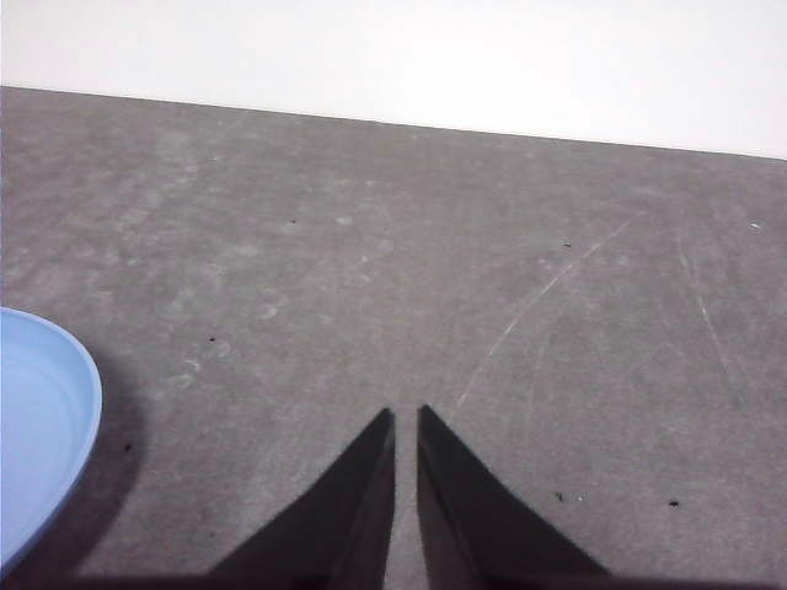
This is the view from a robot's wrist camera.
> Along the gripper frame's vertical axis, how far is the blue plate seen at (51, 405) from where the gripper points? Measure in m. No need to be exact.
0.07 down
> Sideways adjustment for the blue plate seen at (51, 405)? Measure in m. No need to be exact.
0.16 left
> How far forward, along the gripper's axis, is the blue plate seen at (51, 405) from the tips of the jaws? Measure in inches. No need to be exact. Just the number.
5
